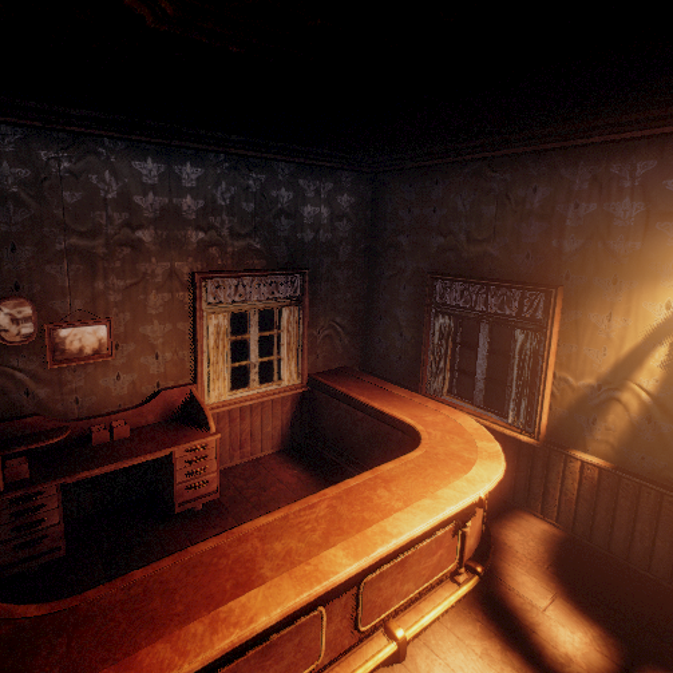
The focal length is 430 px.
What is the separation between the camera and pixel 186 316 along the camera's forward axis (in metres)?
4.65

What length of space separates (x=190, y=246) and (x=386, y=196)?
2.81 meters

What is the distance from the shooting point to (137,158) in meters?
3.97

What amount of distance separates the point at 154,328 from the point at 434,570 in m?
3.40

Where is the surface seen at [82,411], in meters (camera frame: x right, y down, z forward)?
(-2.55, 0.74, 4.16)

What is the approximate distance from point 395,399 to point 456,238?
2046 mm

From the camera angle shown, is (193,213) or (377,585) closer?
(377,585)

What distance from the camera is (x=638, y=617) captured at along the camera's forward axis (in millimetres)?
3725

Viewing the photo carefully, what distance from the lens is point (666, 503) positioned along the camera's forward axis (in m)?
3.96

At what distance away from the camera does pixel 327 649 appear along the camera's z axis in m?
2.80

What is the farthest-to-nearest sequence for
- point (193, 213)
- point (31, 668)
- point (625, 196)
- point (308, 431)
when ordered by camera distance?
point (308, 431) → point (193, 213) → point (625, 196) → point (31, 668)

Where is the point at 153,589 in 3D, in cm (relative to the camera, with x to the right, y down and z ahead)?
(-102, 138, 239)

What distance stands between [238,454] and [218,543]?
276 centimetres

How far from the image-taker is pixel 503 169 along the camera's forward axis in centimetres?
458

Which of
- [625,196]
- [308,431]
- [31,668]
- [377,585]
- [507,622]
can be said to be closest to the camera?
[31,668]

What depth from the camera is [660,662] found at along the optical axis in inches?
132

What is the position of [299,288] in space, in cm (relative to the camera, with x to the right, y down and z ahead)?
(-50, -64, 550)

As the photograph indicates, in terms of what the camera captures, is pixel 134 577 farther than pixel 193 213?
No

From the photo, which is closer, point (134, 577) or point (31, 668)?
point (31, 668)

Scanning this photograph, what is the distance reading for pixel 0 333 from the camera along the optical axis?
3553 mm

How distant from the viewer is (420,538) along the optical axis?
10.7 feet

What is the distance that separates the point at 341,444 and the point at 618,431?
2.94m

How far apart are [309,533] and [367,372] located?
379 cm
